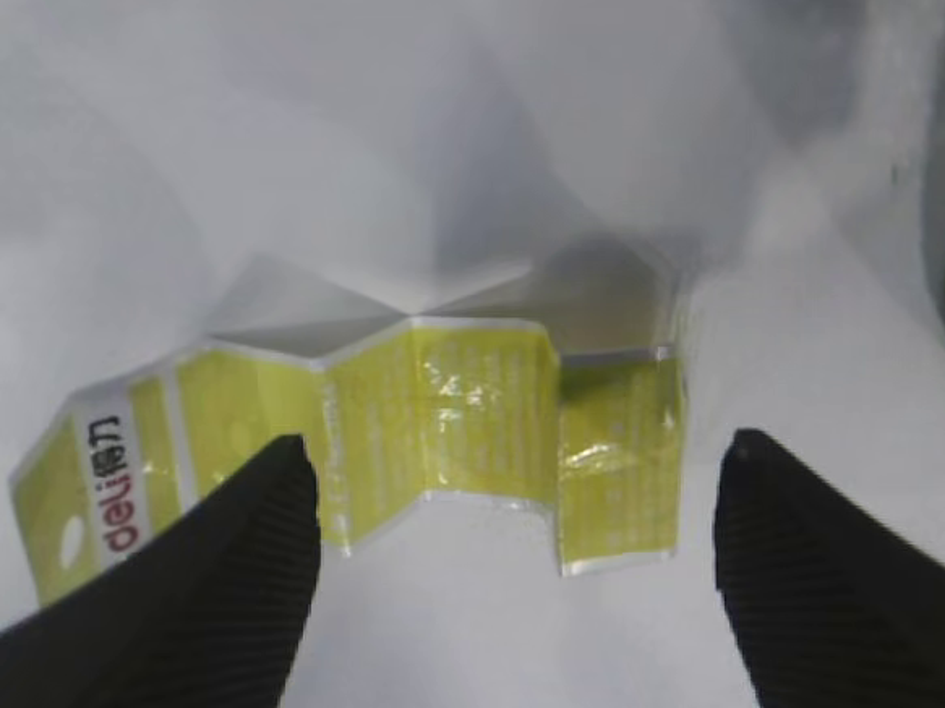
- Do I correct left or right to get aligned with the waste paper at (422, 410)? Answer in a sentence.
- It's left for the waste paper at (422, 410).
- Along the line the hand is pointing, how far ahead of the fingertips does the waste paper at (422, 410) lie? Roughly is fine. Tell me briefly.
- Approximately 3 cm.
